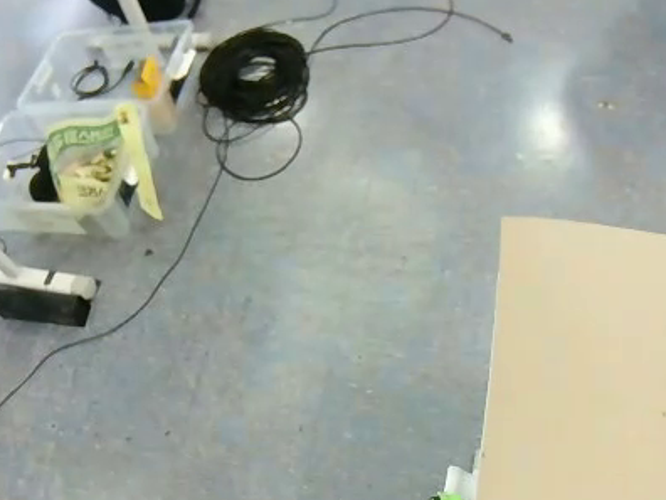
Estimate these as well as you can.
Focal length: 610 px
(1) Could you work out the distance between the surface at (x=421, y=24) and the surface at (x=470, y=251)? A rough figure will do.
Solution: 0.9 m or so.
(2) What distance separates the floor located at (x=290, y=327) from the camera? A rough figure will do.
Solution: The depth is 1.4 m.
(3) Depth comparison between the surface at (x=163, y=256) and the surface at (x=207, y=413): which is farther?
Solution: The farther one is the surface at (x=163, y=256).
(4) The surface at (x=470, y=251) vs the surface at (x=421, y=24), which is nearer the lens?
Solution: That's the surface at (x=470, y=251).
